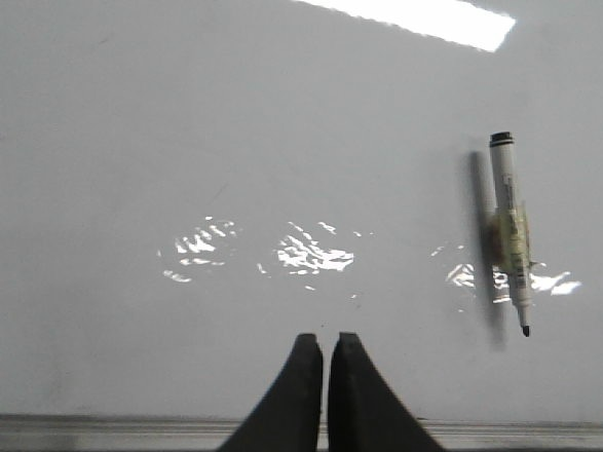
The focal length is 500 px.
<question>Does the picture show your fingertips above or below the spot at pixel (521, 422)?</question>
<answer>above</answer>
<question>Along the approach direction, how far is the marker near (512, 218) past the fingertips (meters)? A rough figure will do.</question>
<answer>0.21 m</answer>
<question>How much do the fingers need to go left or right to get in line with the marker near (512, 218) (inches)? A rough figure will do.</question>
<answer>5 in right</answer>
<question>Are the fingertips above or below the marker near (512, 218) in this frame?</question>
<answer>below</answer>
